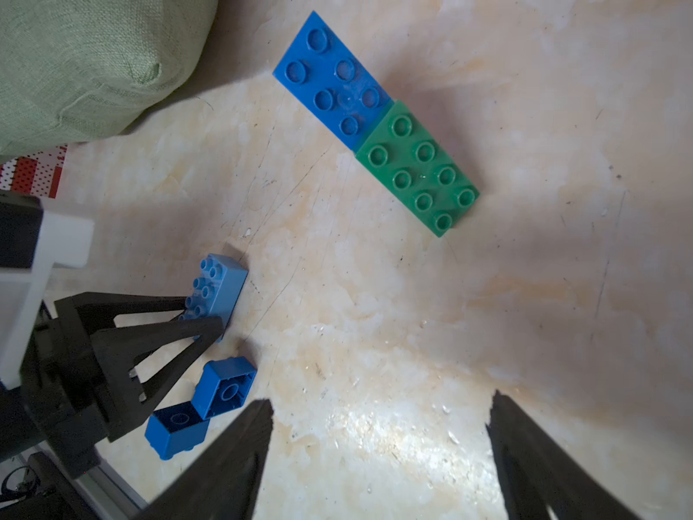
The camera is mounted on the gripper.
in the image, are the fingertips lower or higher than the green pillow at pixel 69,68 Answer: lower
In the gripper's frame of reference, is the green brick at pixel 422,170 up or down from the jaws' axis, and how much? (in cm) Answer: 5.7 cm up
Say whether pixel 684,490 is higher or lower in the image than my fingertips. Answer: lower
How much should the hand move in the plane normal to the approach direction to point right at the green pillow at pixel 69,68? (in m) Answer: 0.245 m left; 0.109 m up
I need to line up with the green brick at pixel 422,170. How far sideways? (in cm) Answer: 2.2 cm right
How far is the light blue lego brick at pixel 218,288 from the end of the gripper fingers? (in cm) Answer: 19.4 cm
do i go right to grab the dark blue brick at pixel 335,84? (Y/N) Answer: N
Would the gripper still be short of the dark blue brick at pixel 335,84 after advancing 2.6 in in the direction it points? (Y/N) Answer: Y
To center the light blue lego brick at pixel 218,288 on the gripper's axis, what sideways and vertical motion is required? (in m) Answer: 0.130 m left; 0.040 m down
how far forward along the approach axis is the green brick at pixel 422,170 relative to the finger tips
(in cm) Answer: 8.9 cm
